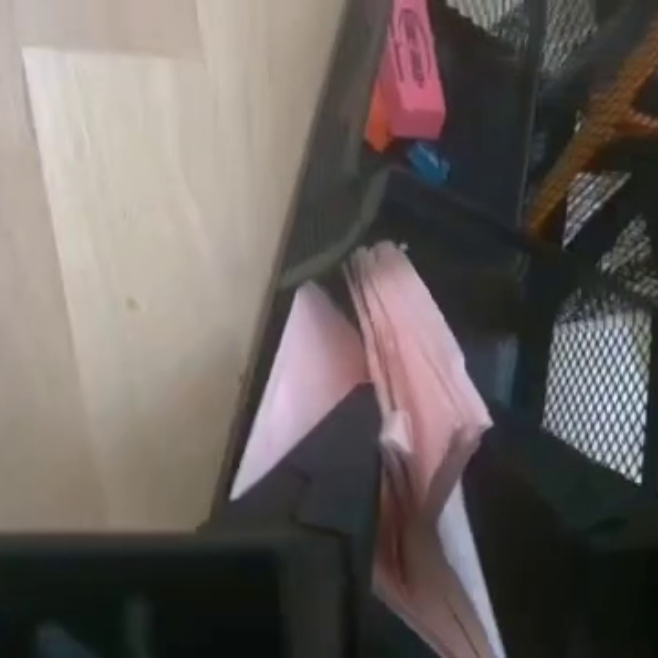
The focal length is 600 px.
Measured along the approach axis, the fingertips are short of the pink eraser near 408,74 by 100 mm.
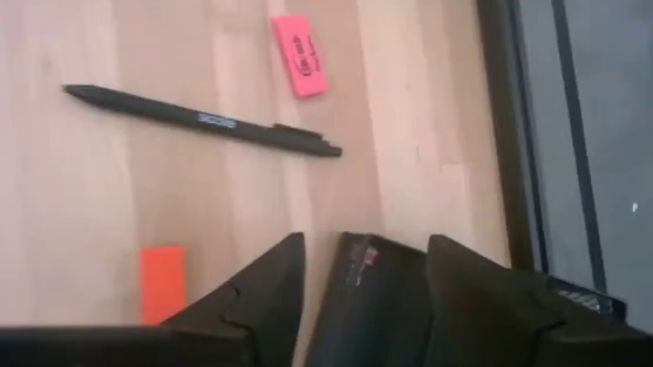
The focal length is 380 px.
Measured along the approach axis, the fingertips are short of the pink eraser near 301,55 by 142 mm.
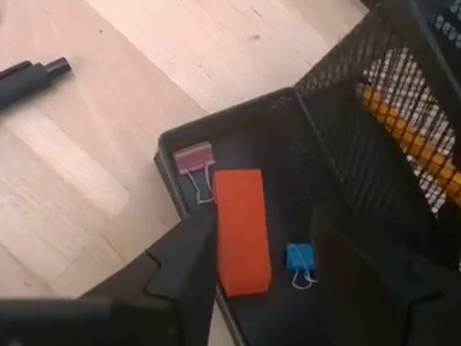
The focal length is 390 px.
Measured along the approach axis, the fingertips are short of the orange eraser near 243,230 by 37 mm.
